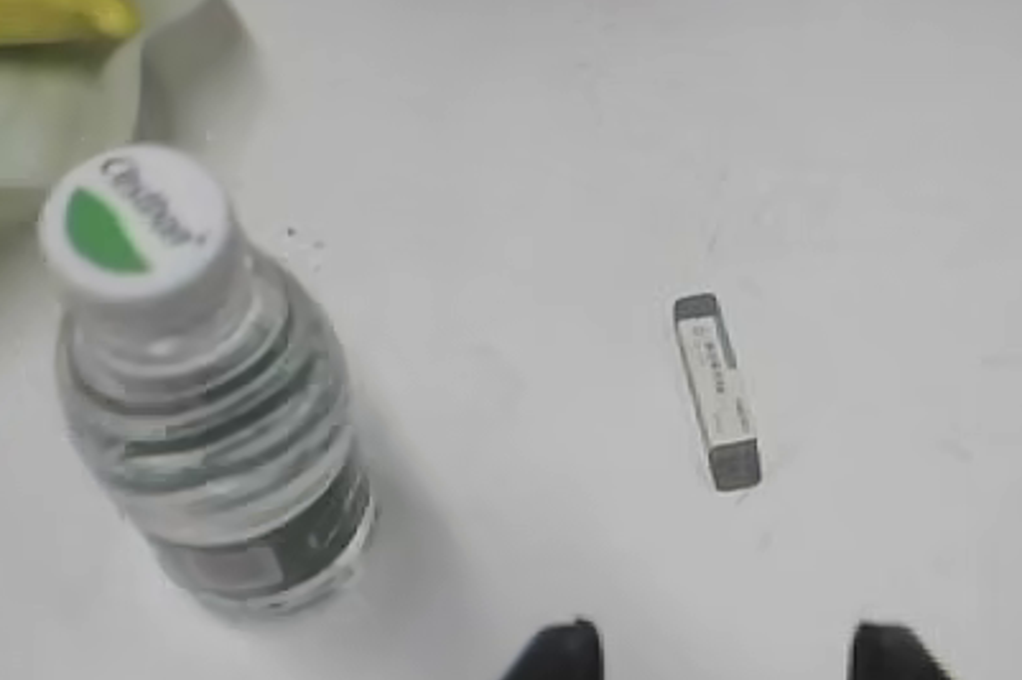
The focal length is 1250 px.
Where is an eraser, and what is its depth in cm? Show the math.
Position in the image: (717, 390)
Edge pixels: (693, 295), (742, 490)
Apparent size = sqrt((742 - 693)**2 + (490 - 295)**2) = 201 px
True size ~ 6.6 cm
Distance = focal length * true size / apparent size = 1250 * 6.6 / 201 = 41.0 cm
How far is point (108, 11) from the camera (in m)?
0.388
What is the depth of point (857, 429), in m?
0.410
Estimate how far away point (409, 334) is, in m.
0.397
